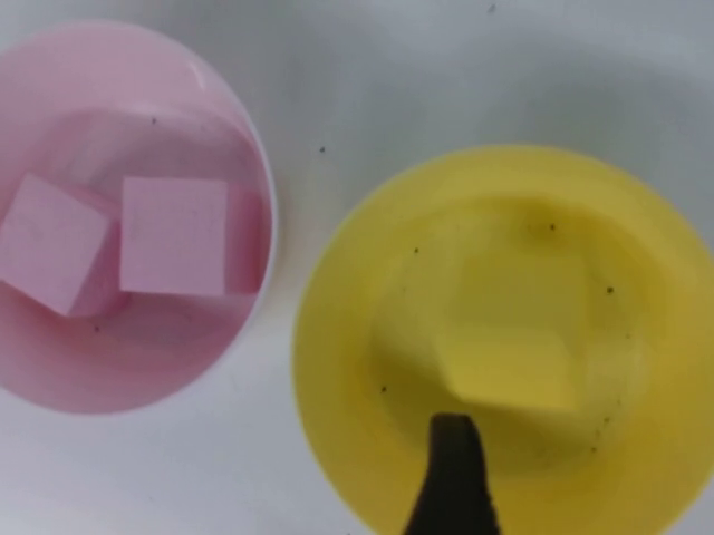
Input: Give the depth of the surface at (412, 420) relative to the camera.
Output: I'd estimate 234 millimeters.
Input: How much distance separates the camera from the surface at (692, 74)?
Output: About 224 millimeters.
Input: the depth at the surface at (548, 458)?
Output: Maybe 226 millimeters.
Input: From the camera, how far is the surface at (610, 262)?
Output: Maybe 220 millimeters.
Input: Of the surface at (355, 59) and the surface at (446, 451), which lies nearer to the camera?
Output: I'd say the surface at (446, 451).
